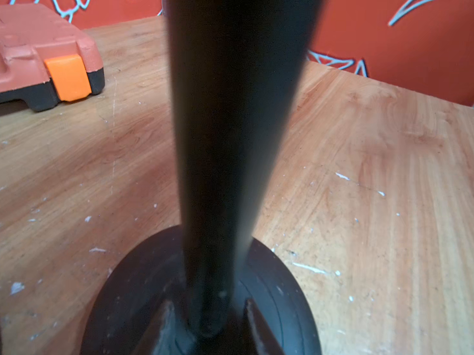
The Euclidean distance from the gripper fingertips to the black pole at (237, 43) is 95 mm.
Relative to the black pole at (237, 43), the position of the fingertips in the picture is lower.
